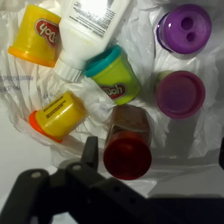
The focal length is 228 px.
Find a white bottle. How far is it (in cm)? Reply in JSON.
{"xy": [86, 37], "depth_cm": 24.2}
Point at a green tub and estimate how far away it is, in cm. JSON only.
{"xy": [120, 79], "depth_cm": 25.1}
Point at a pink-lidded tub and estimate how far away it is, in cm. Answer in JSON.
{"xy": [180, 95], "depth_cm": 24.5}
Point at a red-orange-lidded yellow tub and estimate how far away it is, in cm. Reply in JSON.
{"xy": [65, 113], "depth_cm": 26.5}
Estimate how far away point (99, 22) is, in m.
0.24
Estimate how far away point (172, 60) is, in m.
0.27
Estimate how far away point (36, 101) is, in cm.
28.7
